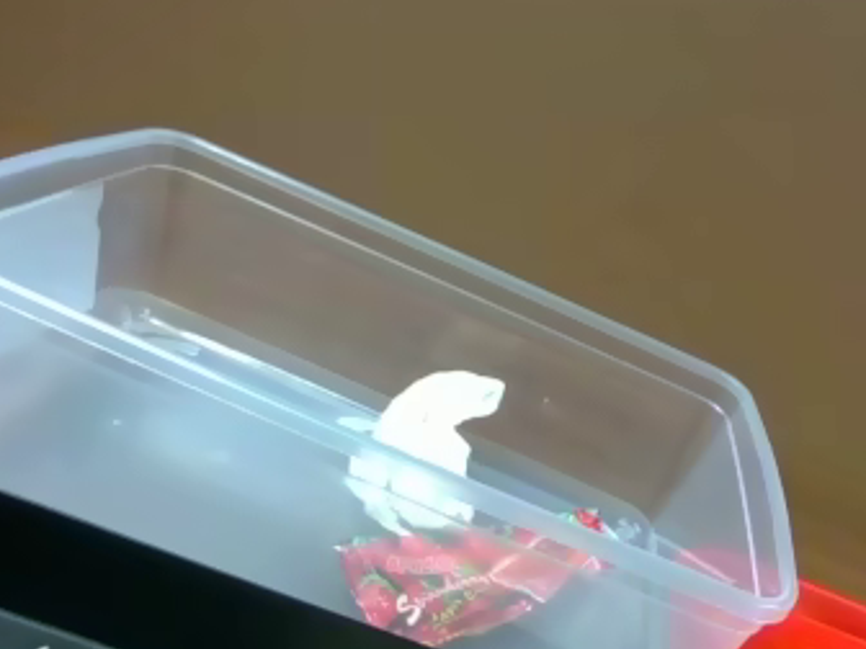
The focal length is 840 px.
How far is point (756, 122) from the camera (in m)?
0.54
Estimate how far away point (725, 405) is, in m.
0.41
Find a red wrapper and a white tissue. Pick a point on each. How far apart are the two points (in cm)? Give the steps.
Red wrapper: at (447, 585), depth ≈ 27.6 cm
White tissue: at (452, 397), depth ≈ 38.0 cm
Offset in the image plane ≈ 6.5 cm
Depth offset = 38.0 − 27.6 = 10.4 cm
Total distance = √(offset in the image plane² + depth offset²) = √(6.5² + 10.4²) = 12.3 cm
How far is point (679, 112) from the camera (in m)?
0.54
